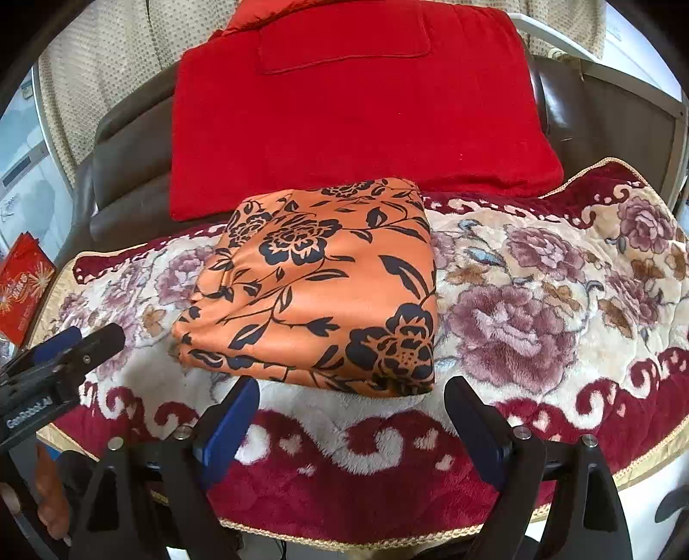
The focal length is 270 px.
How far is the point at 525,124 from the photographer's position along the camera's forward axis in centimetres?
39.2

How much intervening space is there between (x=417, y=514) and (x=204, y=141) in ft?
2.210

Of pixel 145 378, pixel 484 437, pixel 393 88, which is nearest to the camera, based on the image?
pixel 484 437

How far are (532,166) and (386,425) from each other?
0.590 m

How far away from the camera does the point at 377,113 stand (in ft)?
1.377

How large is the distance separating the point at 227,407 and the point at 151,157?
718mm

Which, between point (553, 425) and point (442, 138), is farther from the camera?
point (442, 138)

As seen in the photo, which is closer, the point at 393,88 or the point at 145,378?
the point at 145,378

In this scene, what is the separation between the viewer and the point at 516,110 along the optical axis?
384 millimetres

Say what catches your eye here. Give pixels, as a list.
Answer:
- floral plush blanket (538,310)
- garment (319,284)

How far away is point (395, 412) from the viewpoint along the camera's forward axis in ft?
0.629

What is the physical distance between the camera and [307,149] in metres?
0.447

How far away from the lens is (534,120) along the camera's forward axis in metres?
0.386

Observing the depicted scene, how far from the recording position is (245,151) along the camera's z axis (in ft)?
1.461

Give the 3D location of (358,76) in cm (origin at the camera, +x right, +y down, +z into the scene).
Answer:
(2.2, -45.4, 39.2)

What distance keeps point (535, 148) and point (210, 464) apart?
2.296 feet

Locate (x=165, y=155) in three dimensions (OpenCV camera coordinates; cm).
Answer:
(-44.3, -35.5, 46.1)

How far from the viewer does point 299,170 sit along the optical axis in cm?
46.2
